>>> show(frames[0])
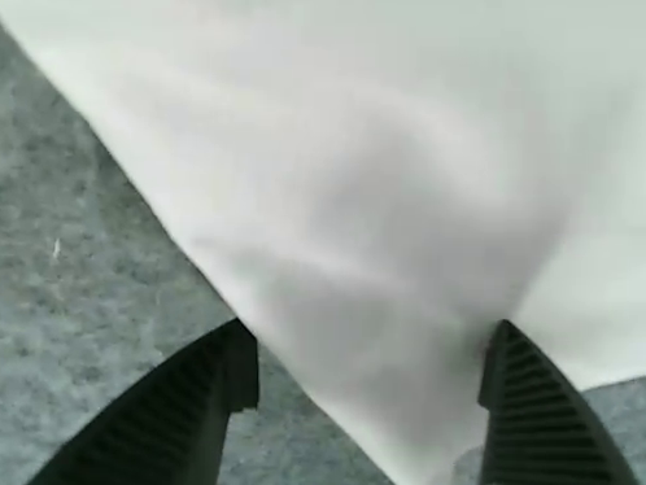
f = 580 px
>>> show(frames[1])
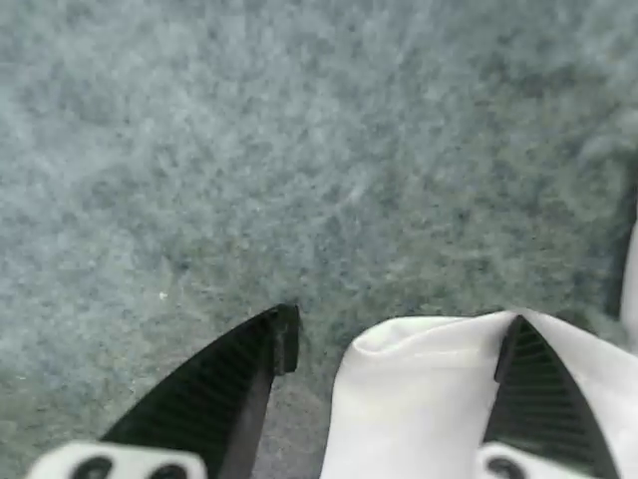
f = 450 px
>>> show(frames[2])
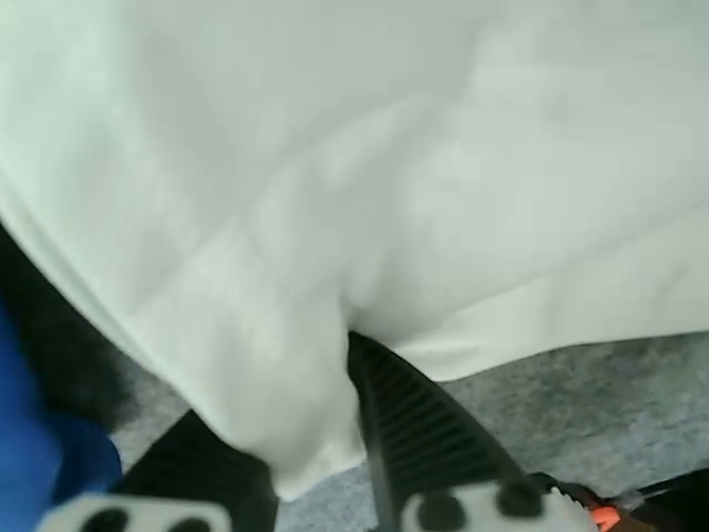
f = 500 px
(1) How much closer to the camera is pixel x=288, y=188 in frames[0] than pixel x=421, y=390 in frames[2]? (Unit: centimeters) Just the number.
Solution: 2.8
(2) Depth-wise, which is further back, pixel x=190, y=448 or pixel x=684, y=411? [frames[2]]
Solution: pixel x=684, y=411
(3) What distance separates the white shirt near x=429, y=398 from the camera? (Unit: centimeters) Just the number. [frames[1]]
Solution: 12.3
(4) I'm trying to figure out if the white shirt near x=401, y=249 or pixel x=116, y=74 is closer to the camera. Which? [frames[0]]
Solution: pixel x=116, y=74
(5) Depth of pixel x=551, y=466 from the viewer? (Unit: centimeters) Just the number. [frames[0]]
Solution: 8.7
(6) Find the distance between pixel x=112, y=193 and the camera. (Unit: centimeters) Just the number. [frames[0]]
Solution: 10.9
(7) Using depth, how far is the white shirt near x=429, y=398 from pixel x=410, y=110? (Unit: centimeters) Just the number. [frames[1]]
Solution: 7.8
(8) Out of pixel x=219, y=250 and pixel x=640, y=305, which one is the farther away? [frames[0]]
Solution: pixel x=640, y=305
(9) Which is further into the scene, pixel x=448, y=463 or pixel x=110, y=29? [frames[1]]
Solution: pixel x=448, y=463
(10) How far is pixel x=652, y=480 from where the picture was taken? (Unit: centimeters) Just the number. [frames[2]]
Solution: 23.0
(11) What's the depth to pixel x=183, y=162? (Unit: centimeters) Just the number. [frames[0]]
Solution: 10.6
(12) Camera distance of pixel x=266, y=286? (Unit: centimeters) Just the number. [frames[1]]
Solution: 10.8
